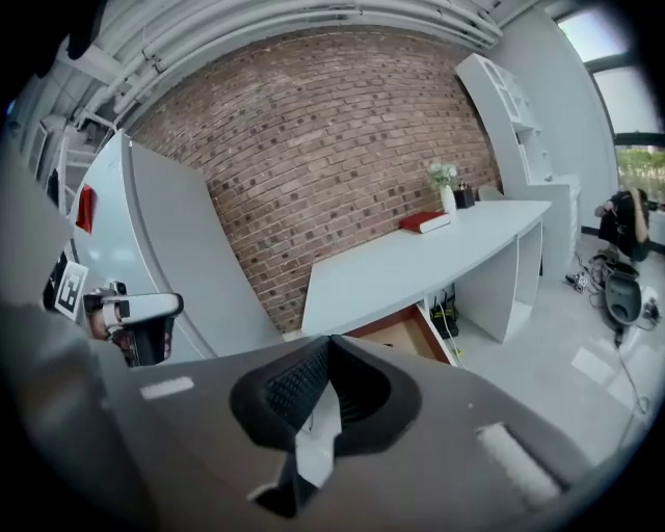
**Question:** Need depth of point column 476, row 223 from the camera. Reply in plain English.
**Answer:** Looking through the camera, point column 476, row 223 is about 0.526m away.

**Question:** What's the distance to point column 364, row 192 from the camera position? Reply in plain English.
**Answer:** From the look of it, point column 364, row 192 is 0.864m from the camera.

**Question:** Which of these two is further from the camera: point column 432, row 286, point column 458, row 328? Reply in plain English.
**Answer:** Comparing how far point column 432, row 286 and point column 458, row 328 are from the camera, the farther is point column 458, row 328.

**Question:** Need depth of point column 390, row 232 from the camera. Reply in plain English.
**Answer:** The distance from the camera to point column 390, row 232 is 0.933m.

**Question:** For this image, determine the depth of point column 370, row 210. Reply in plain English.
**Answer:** The picture puts point column 370, row 210 at a depth of 0.891m.

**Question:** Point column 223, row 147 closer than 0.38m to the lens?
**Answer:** No

